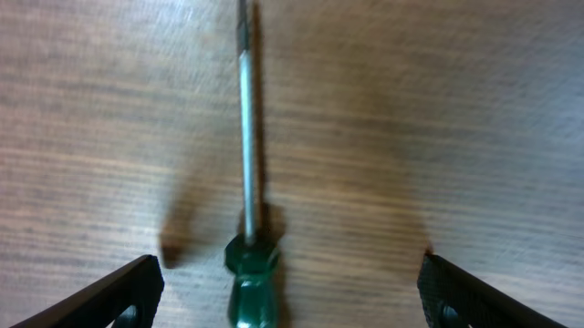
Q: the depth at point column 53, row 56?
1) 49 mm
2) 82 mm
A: 2
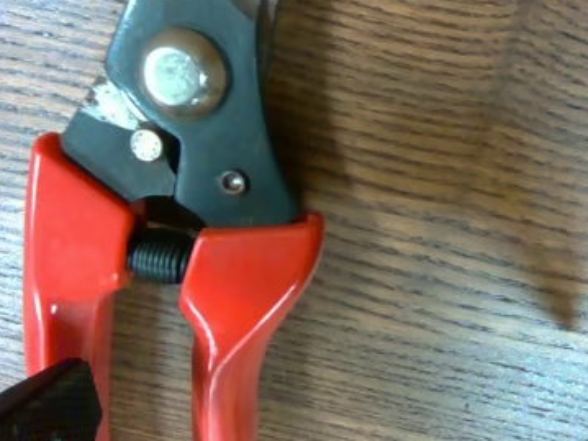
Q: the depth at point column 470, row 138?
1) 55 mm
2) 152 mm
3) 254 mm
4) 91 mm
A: 4
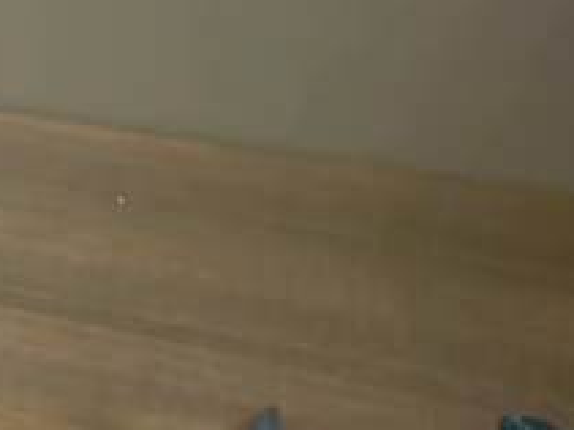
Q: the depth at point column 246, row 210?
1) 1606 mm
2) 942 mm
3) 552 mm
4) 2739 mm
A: 3
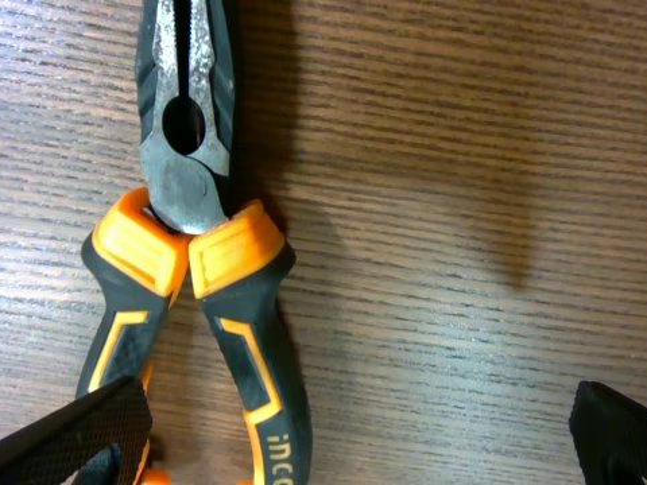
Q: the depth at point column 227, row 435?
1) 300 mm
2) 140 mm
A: 2
